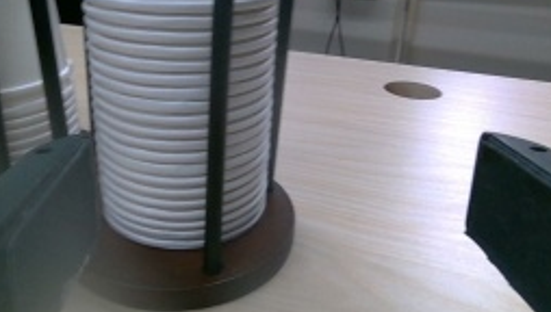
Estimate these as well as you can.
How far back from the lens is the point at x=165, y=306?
17.6 cm

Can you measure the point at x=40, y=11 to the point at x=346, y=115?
25.0 cm

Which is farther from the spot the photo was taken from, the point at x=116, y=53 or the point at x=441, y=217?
the point at x=441, y=217

